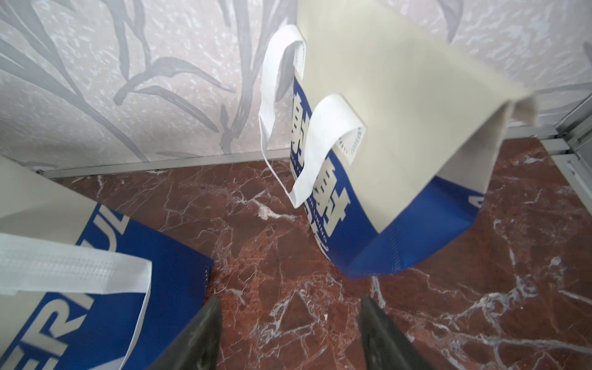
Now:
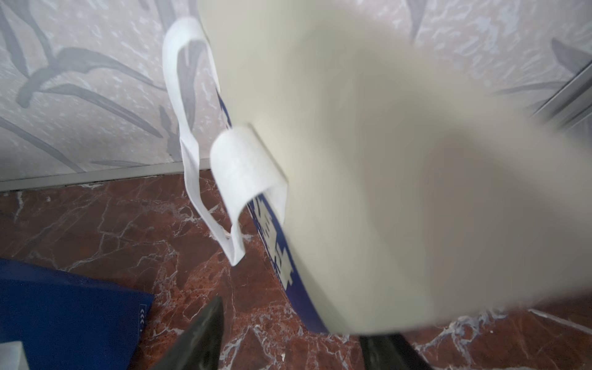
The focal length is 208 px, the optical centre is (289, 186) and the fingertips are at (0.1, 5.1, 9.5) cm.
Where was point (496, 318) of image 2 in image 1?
[527, 296]
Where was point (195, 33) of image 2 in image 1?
[297, 35]
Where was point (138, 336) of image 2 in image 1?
[204, 291]
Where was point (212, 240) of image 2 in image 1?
[260, 219]
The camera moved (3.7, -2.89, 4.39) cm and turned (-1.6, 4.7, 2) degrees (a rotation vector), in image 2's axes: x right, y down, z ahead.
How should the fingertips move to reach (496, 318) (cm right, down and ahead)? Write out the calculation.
Same point in image 1: (527, 296)
Lens distortion: small
Without the rotation = (527, 296) rotated by (1.6, -4.7, -2) degrees = (491, 273)
Shift in y = 273 - 318 = -45 px
Pixels from centre = 273 - 186 = 87 px
Depth = (focal length * move down - pixels from centre * move ahead) / shift = (208 * (-2.89) - 87 * 4.39) / (-45) = (-601.12 - 381.93) / (-45) = -983.05 / (-45) = 21.8 cm
Right of the camera ≈ 21.8 cm
Down from the camera ≈ 12.9 cm
From the fingertips = (right, down, depth) - fingertips = (21.8, 12.9, 21.8) - (0.1, 5.1, 9.5) = (21.7, 7.8, 12.3) cm
Is that point where the fingertips would close? no
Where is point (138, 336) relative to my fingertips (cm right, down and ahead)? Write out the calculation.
Same point in image 1: (204, 291)
Lens distortion: small
Without the rotation = (204, 291) rotated by (1.6, -4.7, -2) degrees = (189, 291)
Shift in x = 189 - 138 = 51 px
Pixels from centre = 189 - 289 = -100 px
Depth = (focal length * move right - pixels from centre * move ahead) / shift = (208 * 3.7 - (-100) * 4.39) / 51 = (769.6 - (-439)) / 51 = 1208.6 / 51 = 23.7 cm
Right of the camera ≈ -17.2 cm
Down from the camera ≈ 16.0 cm
From the fingertips = (right, down, depth) - fingertips = (-17.2, 16.0, 23.7) - (0.1, 5.1, 9.5) = (-17.3, 10.9, 14.2) cm
Is that point where the fingertips would close? no
